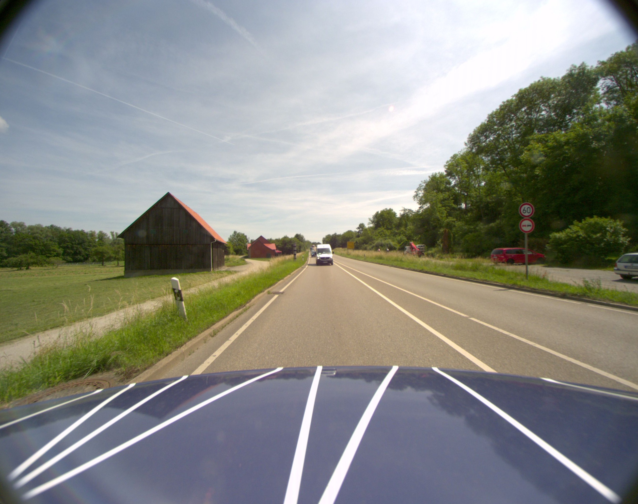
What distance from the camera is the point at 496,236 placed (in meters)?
41.6

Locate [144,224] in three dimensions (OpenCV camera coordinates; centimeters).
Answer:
(-2266, -393, 2893)

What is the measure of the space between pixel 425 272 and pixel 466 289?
611 centimetres

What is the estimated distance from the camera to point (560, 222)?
29.6 m

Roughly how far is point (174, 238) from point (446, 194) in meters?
64.5

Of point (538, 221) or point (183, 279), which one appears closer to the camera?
point (183, 279)

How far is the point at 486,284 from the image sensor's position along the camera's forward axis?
31.8ft

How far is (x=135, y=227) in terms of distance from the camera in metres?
28.7

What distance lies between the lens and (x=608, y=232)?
17.2m

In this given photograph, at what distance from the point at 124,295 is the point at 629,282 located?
30711 mm

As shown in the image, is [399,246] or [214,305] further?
[399,246]

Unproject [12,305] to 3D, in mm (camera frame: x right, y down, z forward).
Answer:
(-19422, 3207, 14153)

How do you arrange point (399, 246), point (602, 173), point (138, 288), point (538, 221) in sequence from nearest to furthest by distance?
point (138, 288)
point (602, 173)
point (538, 221)
point (399, 246)

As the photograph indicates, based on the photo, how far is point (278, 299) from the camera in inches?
318

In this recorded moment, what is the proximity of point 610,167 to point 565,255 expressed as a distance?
12.3 meters

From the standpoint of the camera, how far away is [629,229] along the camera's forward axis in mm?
20914

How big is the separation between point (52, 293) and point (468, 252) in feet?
153

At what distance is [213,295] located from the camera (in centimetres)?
884

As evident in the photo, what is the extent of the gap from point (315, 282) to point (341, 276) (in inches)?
128

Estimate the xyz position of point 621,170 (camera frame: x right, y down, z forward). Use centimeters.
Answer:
(3194, -886, 2375)

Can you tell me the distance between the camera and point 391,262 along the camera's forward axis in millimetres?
23759

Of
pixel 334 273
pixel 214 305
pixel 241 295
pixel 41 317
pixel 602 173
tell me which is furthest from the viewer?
pixel 602 173

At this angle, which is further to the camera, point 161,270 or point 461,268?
point 161,270
